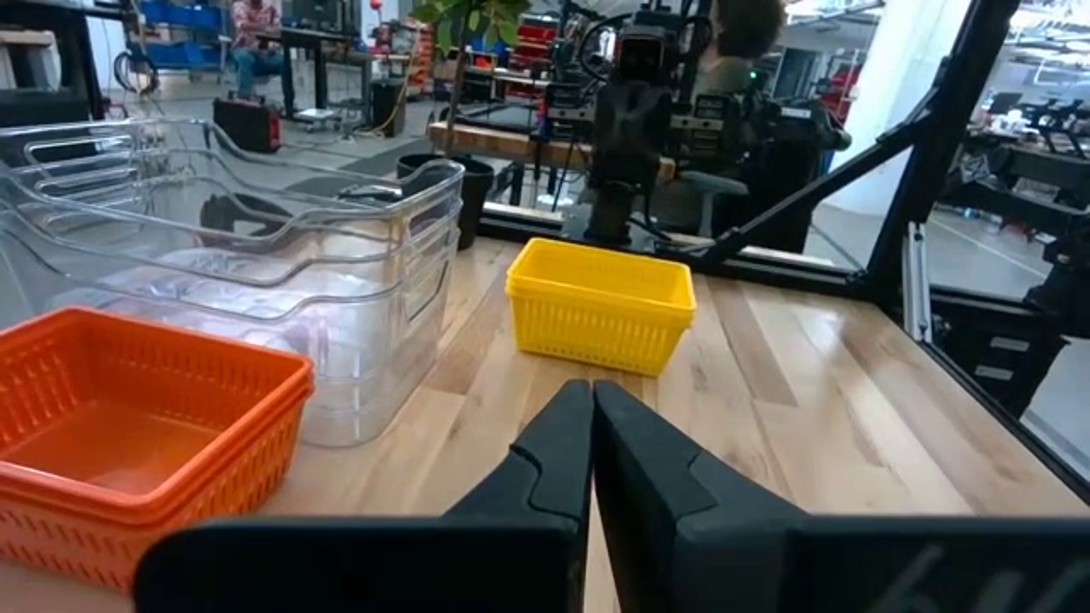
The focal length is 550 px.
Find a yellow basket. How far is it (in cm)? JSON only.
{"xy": [603, 303], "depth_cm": 45.0}
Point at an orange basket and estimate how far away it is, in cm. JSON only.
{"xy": [154, 409], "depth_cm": 32.9}
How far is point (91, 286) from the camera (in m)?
0.329
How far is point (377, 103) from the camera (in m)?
5.606
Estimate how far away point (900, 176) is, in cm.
73.3
